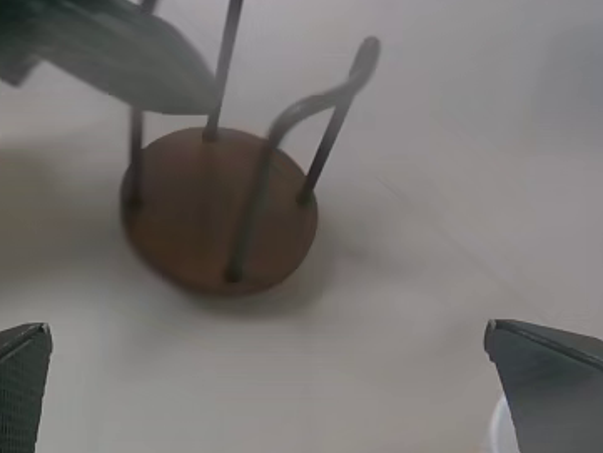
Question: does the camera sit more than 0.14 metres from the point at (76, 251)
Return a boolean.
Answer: True

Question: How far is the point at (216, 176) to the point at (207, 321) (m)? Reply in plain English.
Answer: roughly 0.09 metres

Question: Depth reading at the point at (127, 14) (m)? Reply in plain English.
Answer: I'd say 0.24 metres.

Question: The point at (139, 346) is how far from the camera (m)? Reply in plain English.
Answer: 0.30 metres or so.

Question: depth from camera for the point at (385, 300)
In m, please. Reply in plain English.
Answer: Maybe 0.35 metres.

